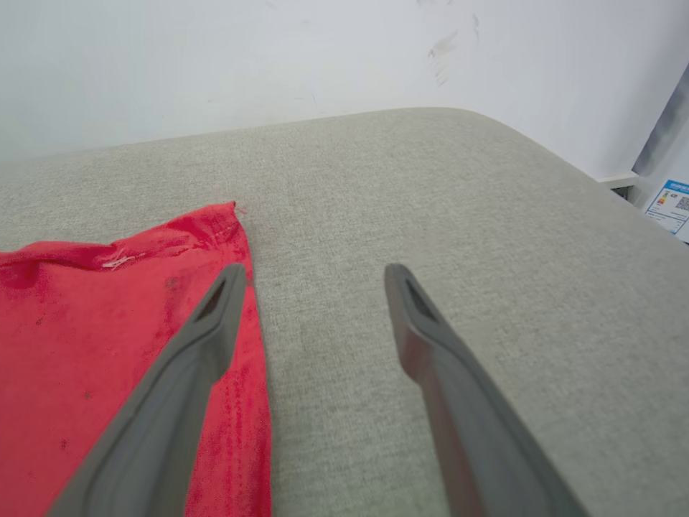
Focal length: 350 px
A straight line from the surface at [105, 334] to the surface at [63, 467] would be 2 inches long.
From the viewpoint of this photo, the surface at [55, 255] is 7 inches away.
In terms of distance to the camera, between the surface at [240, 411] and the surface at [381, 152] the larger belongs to the surface at [381, 152].
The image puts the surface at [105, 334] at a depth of 6 inches.
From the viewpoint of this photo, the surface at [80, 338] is 6 inches away.
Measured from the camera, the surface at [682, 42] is 25 inches away.
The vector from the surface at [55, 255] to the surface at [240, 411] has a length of 5 inches.
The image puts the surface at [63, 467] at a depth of 5 inches.
